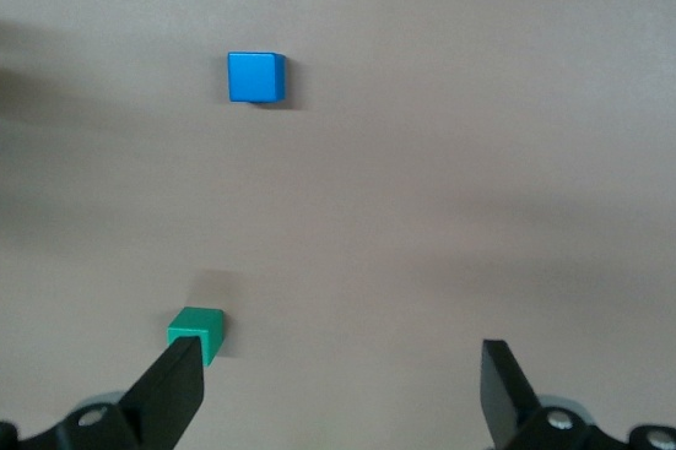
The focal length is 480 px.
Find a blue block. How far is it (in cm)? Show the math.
Pixel: (257, 72)
Edges: (257, 53), (257, 102)
Apparent size = 102 - 53 = 49 px
Real size: about 4.9 cm
Depth = focal length * real size / apparent size = 480 * 4.9 / 49 = 48.0 cm
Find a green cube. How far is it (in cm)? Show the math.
Pixel: (201, 323)
Edges: (177, 316), (221, 343)
Apparent size = sqrt((221 - 177)^2 + (343 - 316)^2) = 52 px
Real size: about 6.2 cm
Depth = focal length * real size / apparent size = 480 * 6.2 / 52 = 57.2 cm
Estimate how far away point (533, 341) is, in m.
0.60
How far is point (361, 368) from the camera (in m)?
0.61
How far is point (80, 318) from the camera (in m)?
0.60
